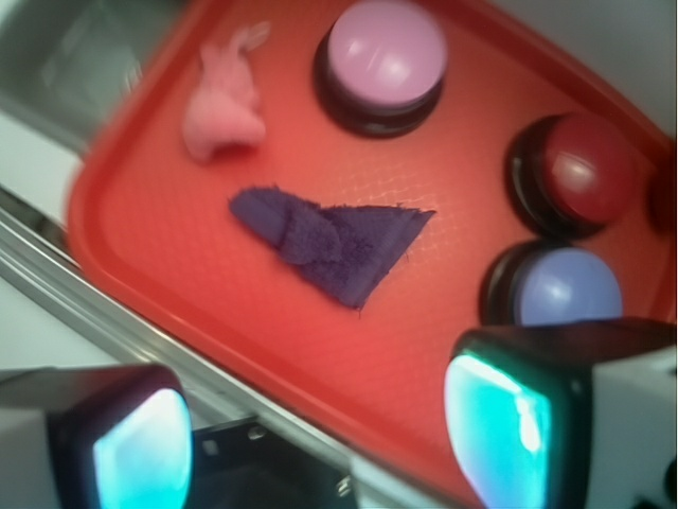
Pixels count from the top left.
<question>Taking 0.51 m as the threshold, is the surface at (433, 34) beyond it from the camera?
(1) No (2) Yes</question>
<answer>(1) No</answer>
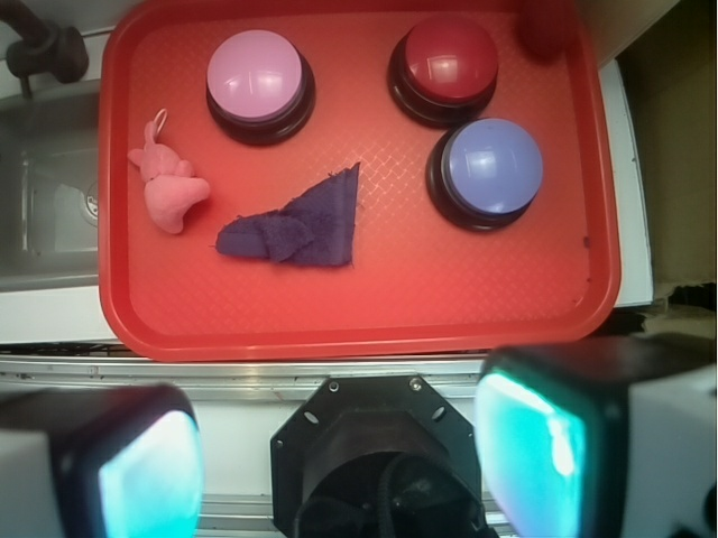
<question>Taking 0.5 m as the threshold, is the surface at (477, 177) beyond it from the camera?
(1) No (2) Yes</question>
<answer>(1) No</answer>
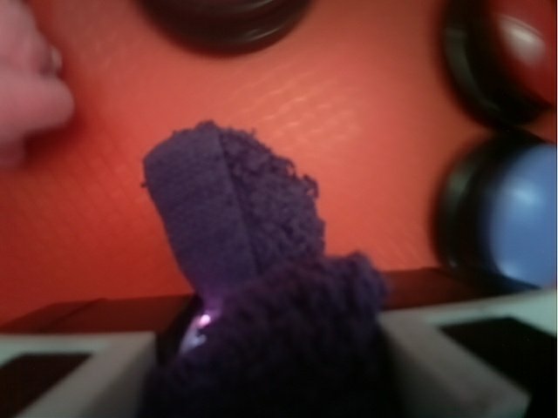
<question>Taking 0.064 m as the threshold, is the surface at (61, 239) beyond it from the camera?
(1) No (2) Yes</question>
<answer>(2) Yes</answer>
